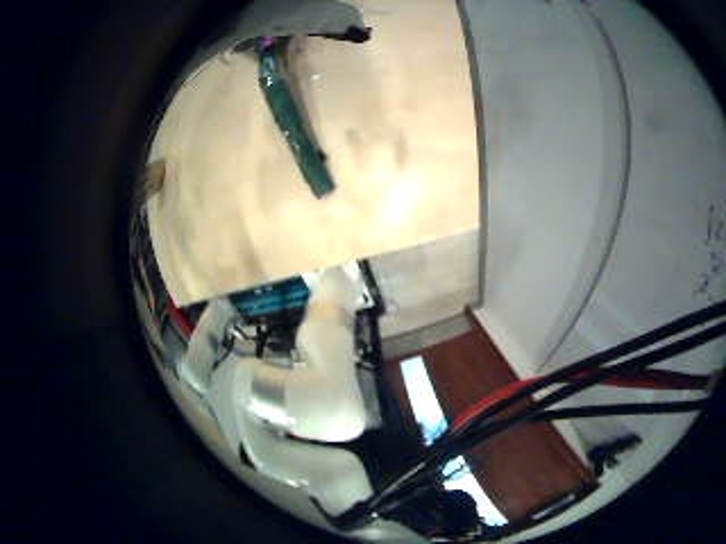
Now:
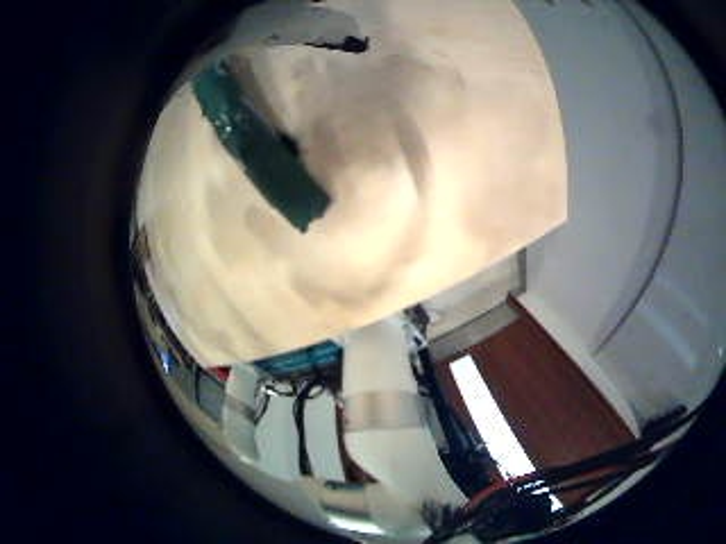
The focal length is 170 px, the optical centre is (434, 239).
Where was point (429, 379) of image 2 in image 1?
[376, 361]
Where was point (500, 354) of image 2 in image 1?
[449, 360]
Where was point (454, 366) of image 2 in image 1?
[405, 364]
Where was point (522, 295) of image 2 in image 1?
[479, 309]
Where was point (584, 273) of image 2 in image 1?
[530, 292]
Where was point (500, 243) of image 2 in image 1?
[425, 232]
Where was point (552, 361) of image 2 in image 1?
[497, 374]
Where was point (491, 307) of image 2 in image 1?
[450, 315]
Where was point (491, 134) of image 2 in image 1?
[424, 169]
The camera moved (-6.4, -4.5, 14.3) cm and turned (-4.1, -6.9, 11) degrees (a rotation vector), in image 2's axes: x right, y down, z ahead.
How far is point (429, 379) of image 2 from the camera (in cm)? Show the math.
In image 1: (376, 361)
Lens distortion: too large to triangulate
Depth ≈ 65.4 cm
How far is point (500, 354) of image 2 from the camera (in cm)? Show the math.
In image 1: (449, 360)
Lens distortion: too large to triangulate
Depth ≈ 118.5 cm
